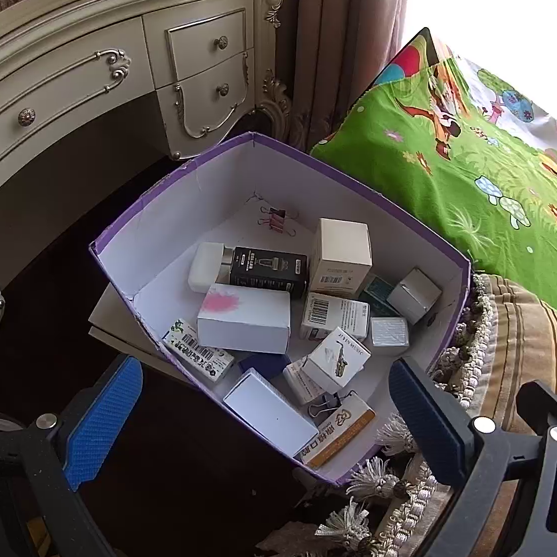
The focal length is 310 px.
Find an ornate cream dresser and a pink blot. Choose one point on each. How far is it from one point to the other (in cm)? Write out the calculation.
Ornate cream dresser: pixel (44, 87), depth ≈ 30.5 cm
Pink blot: pixel (222, 302), depth ≈ 30.5 cm
Gap in the image plane ≈ 40.4 cm
Depth gap = 30.5 - 30.5 = 0.0 cm
Straight-line distance = sqrt(gap in the image plane^2 + depth gap^2) = sqrt(40.4^2 + 0.0^2) = 40.4 cm
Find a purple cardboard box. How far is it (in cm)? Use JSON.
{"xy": [150, 218], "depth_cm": 31.6}
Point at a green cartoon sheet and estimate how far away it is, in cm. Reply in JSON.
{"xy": [495, 183], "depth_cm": 33.9}
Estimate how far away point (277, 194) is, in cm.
40.8
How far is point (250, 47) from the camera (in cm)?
56.1
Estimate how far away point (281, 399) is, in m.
0.250
